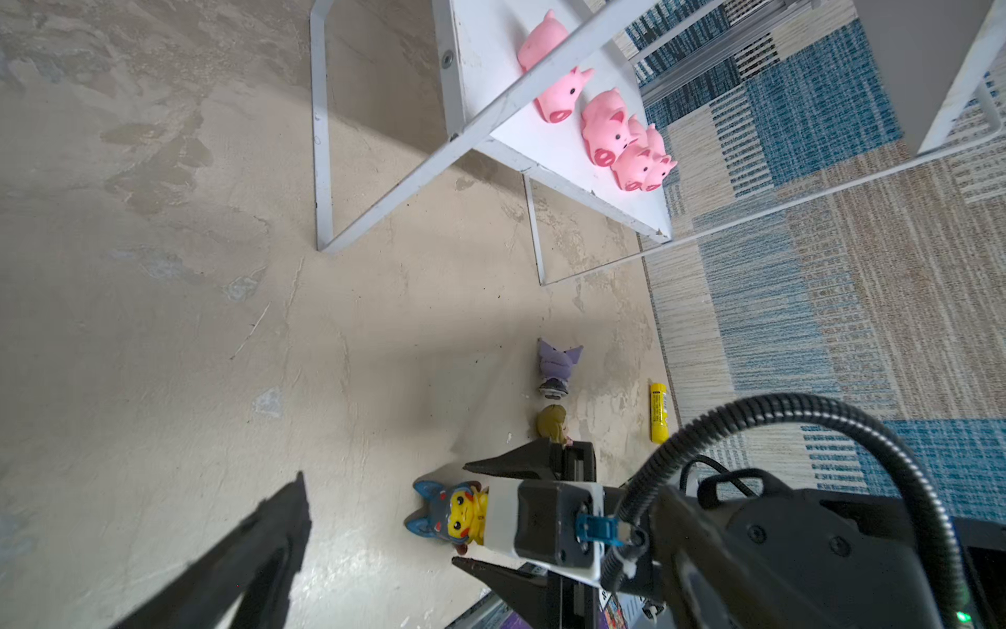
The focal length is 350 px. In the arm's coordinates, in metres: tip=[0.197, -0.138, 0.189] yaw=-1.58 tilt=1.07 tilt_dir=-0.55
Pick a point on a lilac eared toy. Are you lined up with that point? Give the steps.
Lilac eared toy: pixel (557, 361)
Where the gripper would land if it went straight down: (274, 479)
Offset right in the picture: about 0.262 m
Offset up in the picture: about 0.104 m
Picture right, in the arm's axes = (cos(yaw), sin(yaw)) = (cos(-1.58), sin(-1.58)) = (-0.009, -1.000)
Picture up, in the arm's axes = (-sin(yaw), cos(yaw)) = (1.000, -0.009)
Move = offset right * picture right + offset up * picture up = 0.262 * (-0.009, -1.000) + 0.104 * (1.000, -0.009) = (0.102, -0.263) m
Target = tip + move = (0.197, -0.138) + (0.102, -0.263) = (0.299, -0.401) m
Distance to move = sqrt(0.102^2 + (-0.263)^2) = 0.282 m
Lined up (within 0.02 m)? 0.282 >= 0.02, so no
